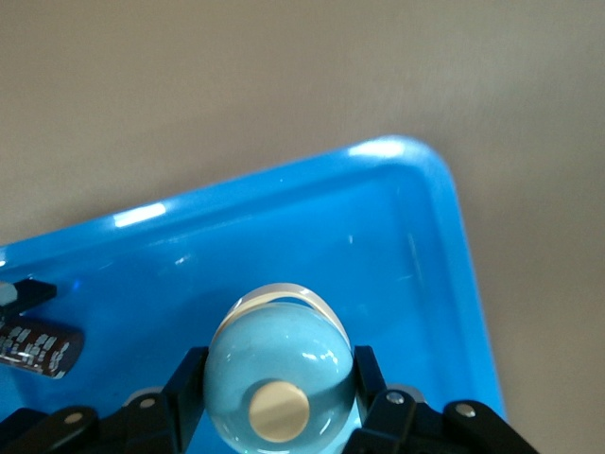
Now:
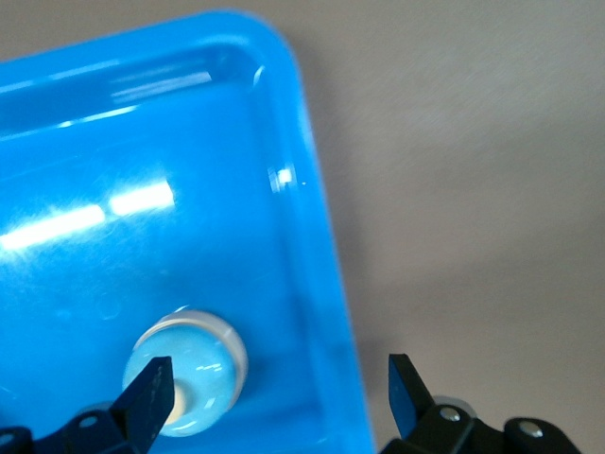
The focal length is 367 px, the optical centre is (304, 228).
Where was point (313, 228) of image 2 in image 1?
[472, 306]
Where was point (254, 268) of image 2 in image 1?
[402, 332]
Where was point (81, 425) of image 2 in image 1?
on the gripper
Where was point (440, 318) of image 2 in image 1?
[554, 359]
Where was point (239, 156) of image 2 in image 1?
[388, 242]
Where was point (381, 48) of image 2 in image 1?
[501, 145]
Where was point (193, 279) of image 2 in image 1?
hidden
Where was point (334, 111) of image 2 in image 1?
[464, 198]
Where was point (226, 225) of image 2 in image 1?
[377, 299]
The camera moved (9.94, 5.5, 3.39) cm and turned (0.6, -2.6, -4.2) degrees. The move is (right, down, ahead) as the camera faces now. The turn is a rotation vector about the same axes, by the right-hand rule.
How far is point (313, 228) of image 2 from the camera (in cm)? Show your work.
Same point in image 1: (472, 306)
Lens distortion: small
Corrected for the turn = (472, 306) rotated by (-0.6, 2.6, 4.2) degrees = (486, 325)
Shift in x = 486 - 313 = 173 px
Pixels from centre = 486 - 304 = 182 px
Depth = (focal length × move right - pixels from centre × move ahead) / shift = (367 × 9.94 - 182 × 3.39) / 173 = (3647.98 - 616.98) / 173 = 3031 / 173 = 17.5 cm
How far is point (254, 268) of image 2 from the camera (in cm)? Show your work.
Same point in image 1: (402, 332)
Lens distortion: small
Corrected for the turn = (402, 332) rotated by (-0.6, 2.6, 4.2) degrees = (412, 345)
Shift in x = 412 - 254 = 158 px
Pixels from centre = 412 - 304 = 108 px
Depth = (focal length × move right - pixels from centre × move ahead) / shift = (367 × 9.94 - 108 × 3.39) / 158 = (3647.98 - 366.12) / 158 = 3281.86 / 158 = 20.8 cm
